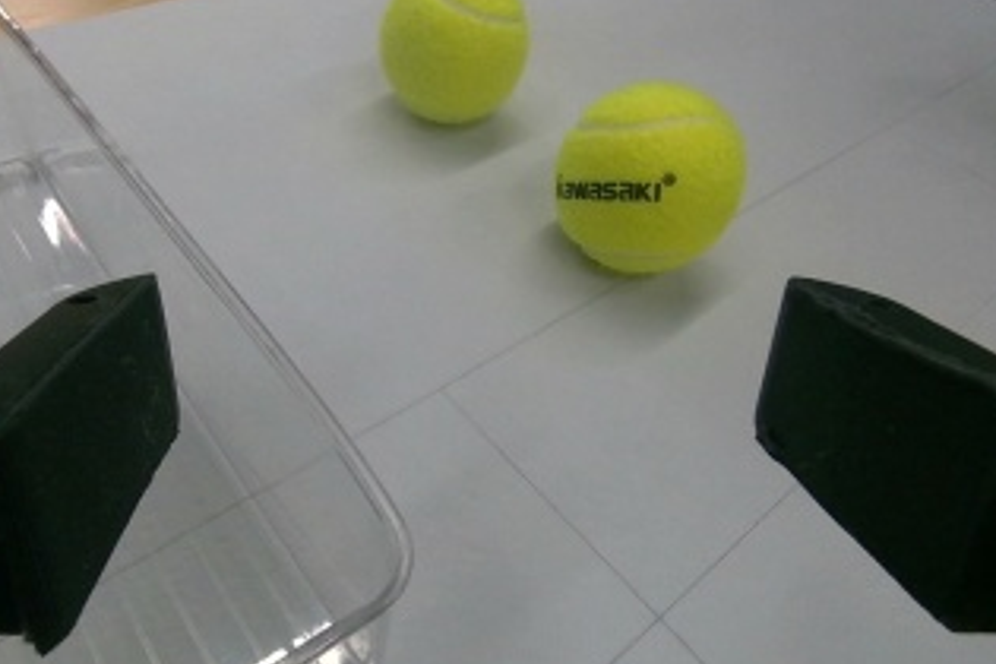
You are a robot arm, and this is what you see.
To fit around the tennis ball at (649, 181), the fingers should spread 6.1 cm.
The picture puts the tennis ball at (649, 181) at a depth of 22.0 cm.
